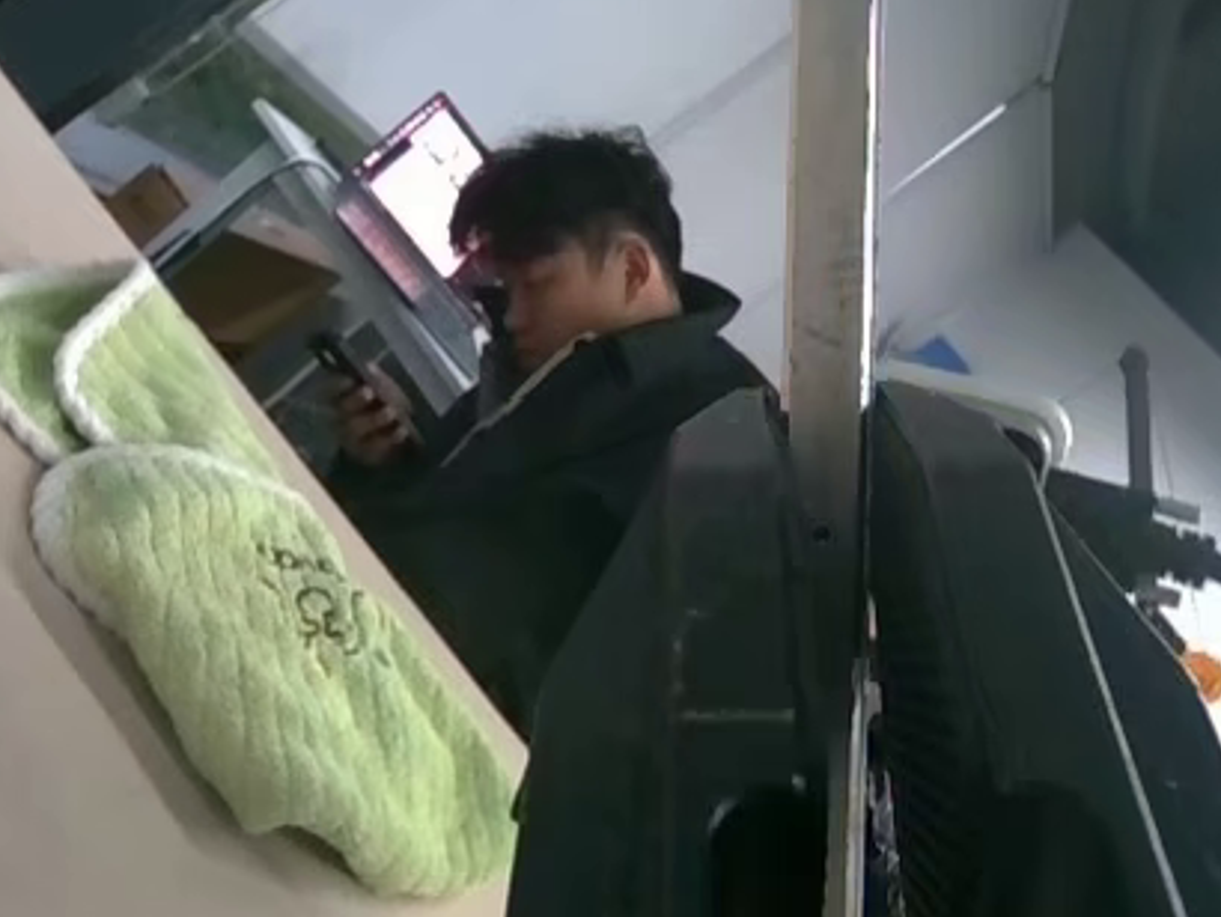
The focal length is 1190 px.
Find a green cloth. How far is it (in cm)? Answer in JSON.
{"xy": [302, 701], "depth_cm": 37.7}
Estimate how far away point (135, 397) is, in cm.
42.2
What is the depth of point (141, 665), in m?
0.35
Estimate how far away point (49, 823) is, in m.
0.28
